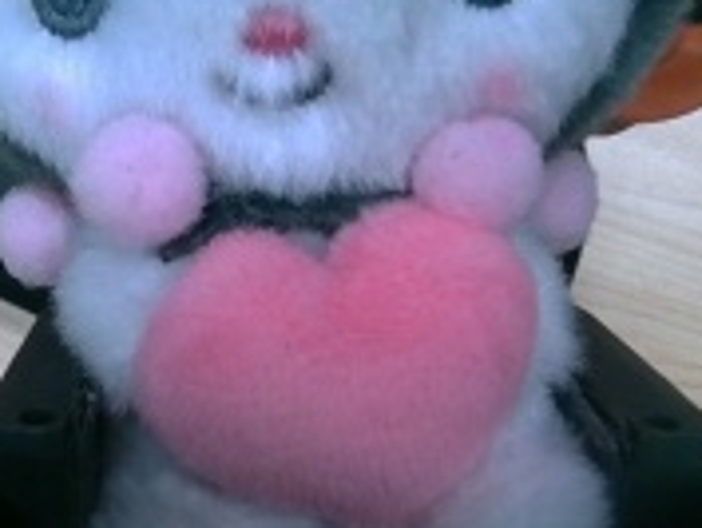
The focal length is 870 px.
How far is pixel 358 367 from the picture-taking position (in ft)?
0.222

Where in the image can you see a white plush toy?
(299, 244)

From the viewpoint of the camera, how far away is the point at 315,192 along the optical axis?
0.074 metres

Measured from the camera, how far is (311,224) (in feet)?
0.247

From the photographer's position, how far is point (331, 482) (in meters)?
0.069

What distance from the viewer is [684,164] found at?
1.045 ft

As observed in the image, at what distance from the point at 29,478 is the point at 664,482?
0.054m

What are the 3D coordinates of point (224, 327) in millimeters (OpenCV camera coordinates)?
(-10, 5, 68)

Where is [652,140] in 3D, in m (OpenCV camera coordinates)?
(0.103, -0.042, 0.318)

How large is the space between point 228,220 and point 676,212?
27.2cm

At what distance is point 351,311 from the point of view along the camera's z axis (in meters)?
0.069

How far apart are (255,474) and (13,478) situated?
21 millimetres

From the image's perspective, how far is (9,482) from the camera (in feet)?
0.231

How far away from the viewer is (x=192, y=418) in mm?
69
